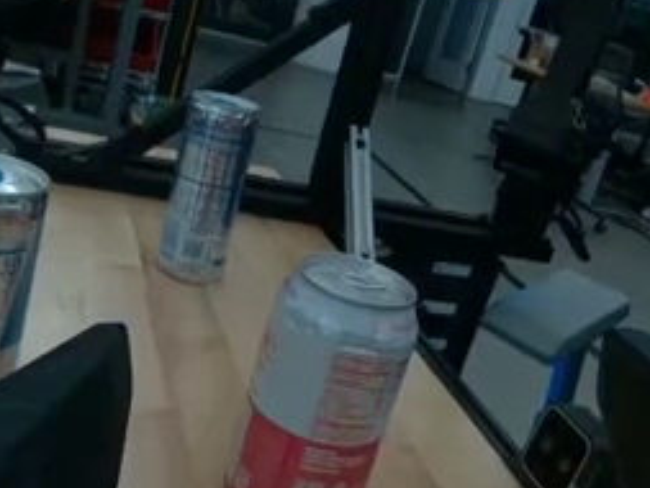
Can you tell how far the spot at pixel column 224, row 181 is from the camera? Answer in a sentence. I'd estimate 0.607 m.
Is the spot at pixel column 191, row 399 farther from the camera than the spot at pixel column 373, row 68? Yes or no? No
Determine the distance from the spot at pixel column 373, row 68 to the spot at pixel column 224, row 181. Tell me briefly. approx 0.258 m
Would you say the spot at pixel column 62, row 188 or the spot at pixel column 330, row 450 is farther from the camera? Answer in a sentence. The spot at pixel column 62, row 188 is further away.
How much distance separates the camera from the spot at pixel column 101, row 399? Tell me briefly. About 0.091 m from the camera.
